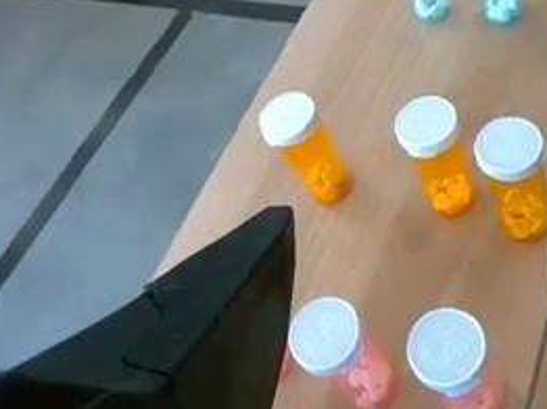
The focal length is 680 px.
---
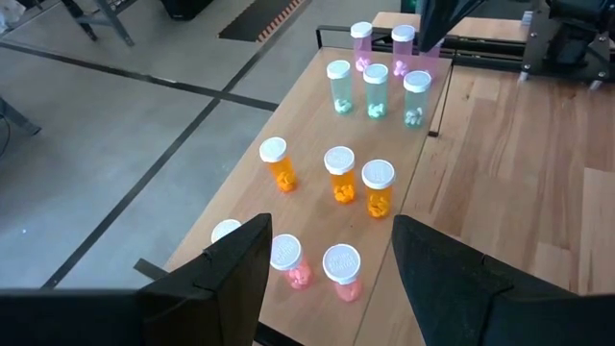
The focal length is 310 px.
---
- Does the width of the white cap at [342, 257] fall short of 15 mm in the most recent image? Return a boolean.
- False
